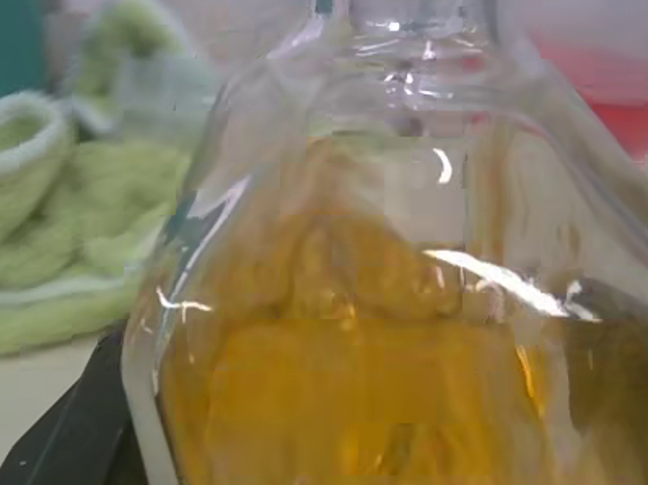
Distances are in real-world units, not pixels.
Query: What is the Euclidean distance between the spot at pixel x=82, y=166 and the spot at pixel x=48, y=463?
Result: 9.3 inches
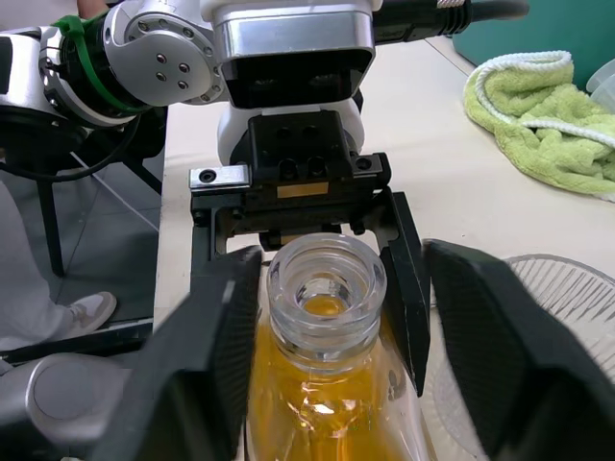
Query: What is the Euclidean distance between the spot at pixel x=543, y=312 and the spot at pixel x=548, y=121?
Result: 14.8 inches
